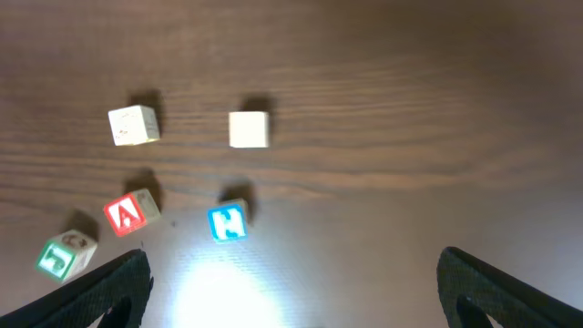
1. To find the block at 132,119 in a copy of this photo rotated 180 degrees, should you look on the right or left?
Right
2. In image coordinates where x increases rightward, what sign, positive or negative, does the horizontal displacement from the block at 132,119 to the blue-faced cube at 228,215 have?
Positive
